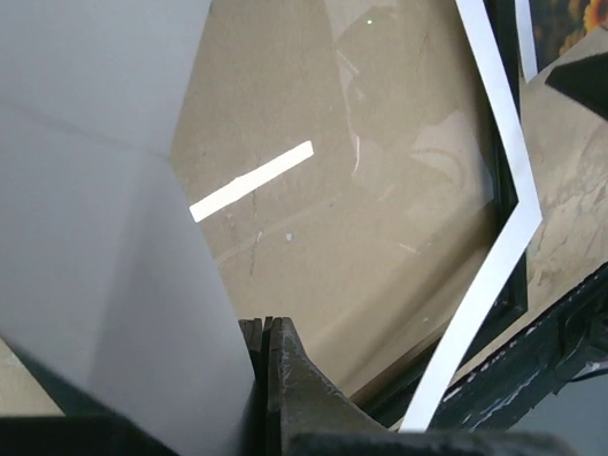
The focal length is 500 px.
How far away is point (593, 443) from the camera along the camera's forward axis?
2.275 feet

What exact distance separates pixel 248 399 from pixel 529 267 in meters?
0.433

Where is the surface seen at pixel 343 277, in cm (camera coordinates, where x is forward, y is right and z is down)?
(34.3, 2.7, 3.5)

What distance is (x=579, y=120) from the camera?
1.459 feet

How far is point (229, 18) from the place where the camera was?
24.7 centimetres

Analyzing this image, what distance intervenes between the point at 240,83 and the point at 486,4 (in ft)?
0.584

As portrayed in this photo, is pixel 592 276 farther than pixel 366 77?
Yes

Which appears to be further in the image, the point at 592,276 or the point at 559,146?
the point at 592,276

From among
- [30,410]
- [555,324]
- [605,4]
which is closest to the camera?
[30,410]

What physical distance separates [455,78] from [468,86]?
0.048 ft

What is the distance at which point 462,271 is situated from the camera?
0.415 meters

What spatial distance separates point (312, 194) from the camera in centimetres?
30.6

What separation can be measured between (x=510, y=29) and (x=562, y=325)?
13.51 inches

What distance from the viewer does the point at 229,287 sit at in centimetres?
29.4

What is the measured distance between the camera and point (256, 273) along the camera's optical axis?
0.303 metres

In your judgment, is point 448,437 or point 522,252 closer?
point 448,437

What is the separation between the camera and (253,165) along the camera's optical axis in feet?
0.914

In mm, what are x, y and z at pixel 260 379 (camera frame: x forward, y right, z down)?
(100, -9, 31)

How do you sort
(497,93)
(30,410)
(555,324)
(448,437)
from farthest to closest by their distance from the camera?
1. (555,324)
2. (497,93)
3. (30,410)
4. (448,437)

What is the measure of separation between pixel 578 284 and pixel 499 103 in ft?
0.993

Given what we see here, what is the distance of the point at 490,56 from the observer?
333 mm

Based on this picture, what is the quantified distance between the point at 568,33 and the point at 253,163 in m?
0.287

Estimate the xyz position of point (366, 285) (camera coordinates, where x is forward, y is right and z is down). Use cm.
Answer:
(35.8, 4.4, 4.2)
